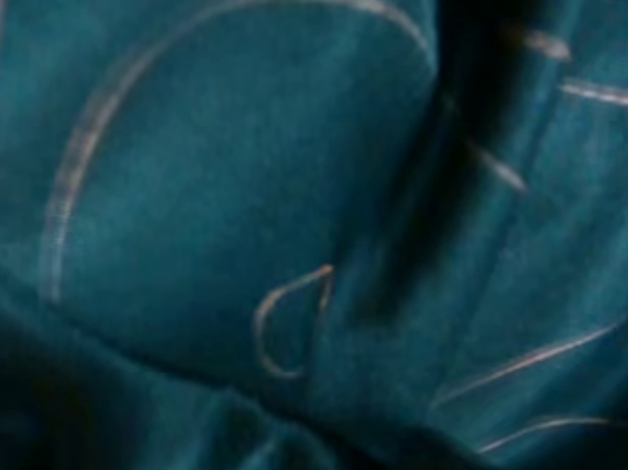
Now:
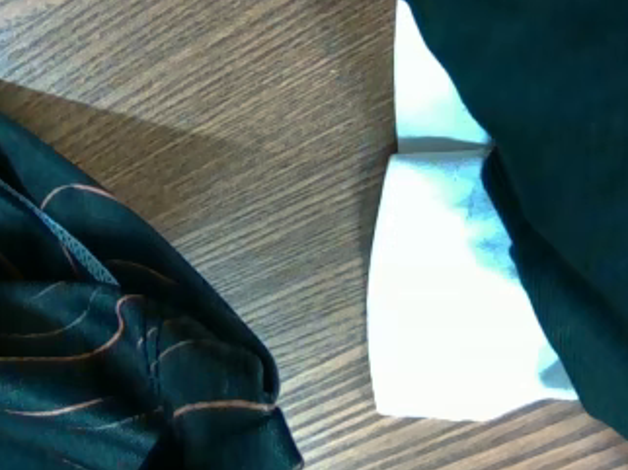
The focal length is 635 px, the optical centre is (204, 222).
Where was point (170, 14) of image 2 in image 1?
out of view
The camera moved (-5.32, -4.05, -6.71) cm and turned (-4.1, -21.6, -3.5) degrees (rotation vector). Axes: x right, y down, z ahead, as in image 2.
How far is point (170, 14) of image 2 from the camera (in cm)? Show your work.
Same point in image 1: out of view, so can't triangulate
Depth ≈ 15.2 cm
